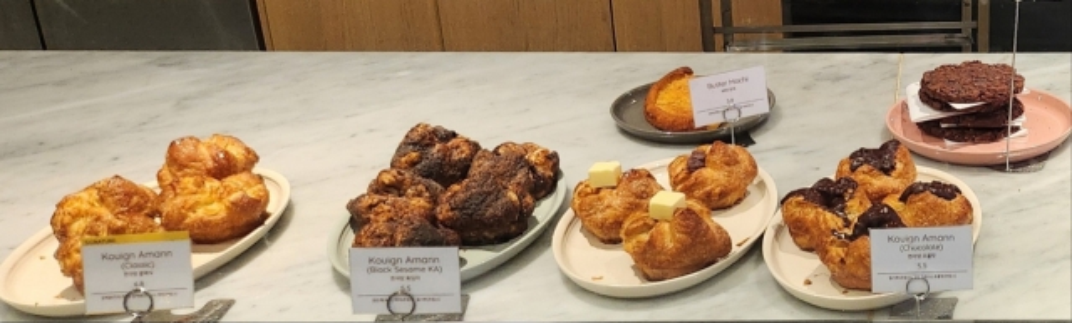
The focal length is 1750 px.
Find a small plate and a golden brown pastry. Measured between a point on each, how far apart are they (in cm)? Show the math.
Small plate: at (466, 253), depth ≈ 157.1 cm
Golden brown pastry: at (101, 218), depth ≈ 159.3 cm
Gap across the image ≈ 33.4 cm
Depth gap = 159.3 - 157.1 = 2.2 cm
Total distance = √(gap across the image² + depth gap²) = √(33.4² + 2.2²) = 33.5 cm
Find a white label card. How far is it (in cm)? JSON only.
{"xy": [922, 258], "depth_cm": 135.9}
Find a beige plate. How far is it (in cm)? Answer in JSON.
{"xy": [620, 265], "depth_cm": 154.0}
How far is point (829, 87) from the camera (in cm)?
189.2
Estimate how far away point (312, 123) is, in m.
2.00
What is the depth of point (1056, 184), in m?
1.60
